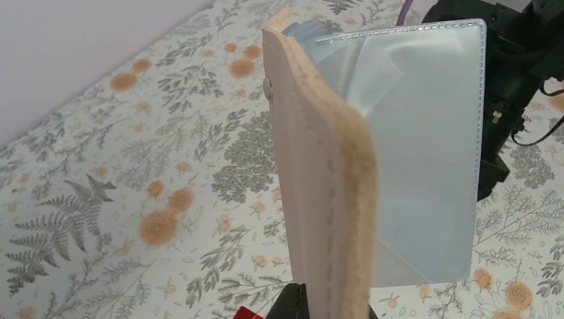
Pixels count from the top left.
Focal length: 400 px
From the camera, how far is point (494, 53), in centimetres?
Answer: 31.7 cm from the camera.
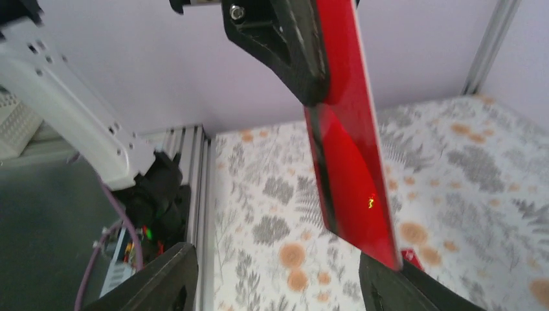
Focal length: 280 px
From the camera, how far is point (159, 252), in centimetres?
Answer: 42.7 cm from the camera.
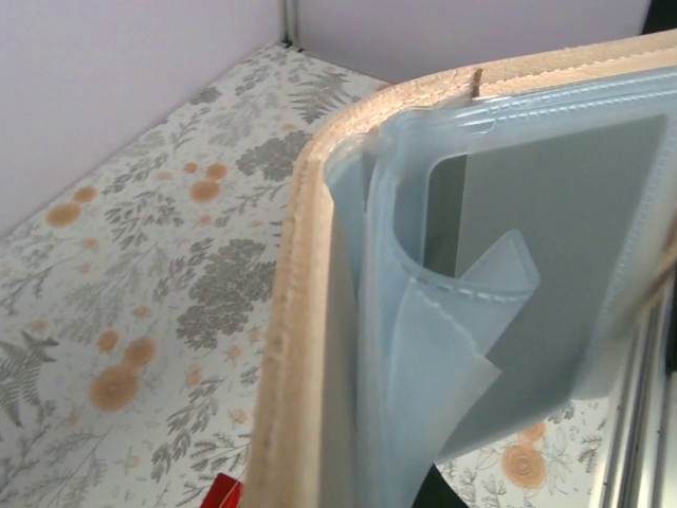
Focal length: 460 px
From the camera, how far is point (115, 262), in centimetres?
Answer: 55.0 cm from the camera.
